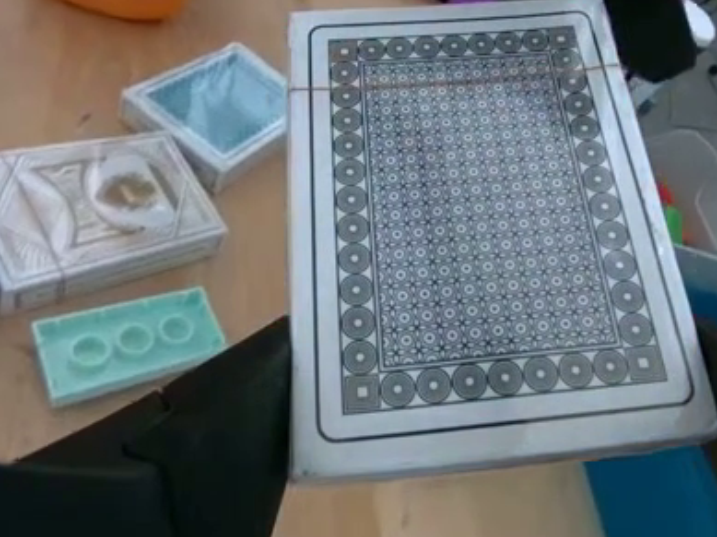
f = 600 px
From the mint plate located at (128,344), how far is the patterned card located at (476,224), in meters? 0.181 meters.
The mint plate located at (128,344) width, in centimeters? 3.3 centimeters.
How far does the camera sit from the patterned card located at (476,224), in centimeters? 10.4 centimeters.
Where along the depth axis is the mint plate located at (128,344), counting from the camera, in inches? 9.0 inches.
